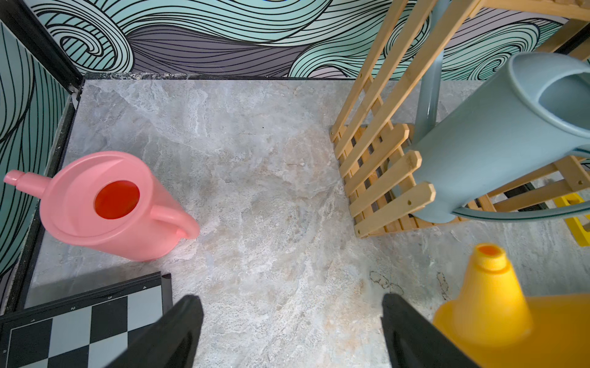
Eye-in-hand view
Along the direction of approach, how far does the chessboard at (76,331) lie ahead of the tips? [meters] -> 0.07 meters.
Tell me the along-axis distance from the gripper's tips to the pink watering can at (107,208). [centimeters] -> 12 centimeters.
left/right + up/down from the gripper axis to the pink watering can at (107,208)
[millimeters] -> Left by 192 millimeters, then down by 28 millimeters.
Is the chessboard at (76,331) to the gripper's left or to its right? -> Left.
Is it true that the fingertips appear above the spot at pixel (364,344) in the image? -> Yes.
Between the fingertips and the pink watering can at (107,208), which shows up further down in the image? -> The fingertips.
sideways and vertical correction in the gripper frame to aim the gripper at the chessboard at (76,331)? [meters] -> Left by 0.23 meters, then down by 0.14 meters.
